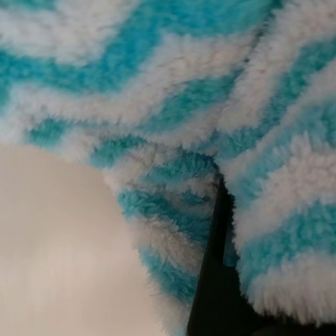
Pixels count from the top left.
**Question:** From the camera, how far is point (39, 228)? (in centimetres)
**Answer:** Looks like 12.9 centimetres.

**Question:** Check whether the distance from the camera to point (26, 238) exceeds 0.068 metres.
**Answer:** Yes.

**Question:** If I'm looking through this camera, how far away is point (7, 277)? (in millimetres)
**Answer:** The camera is 137 millimetres from point (7, 277).

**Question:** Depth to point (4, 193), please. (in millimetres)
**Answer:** Its depth is about 122 millimetres.

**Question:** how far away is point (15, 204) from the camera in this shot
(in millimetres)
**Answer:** 124 millimetres or so.

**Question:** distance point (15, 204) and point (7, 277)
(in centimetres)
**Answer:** About 3.1 centimetres apart.

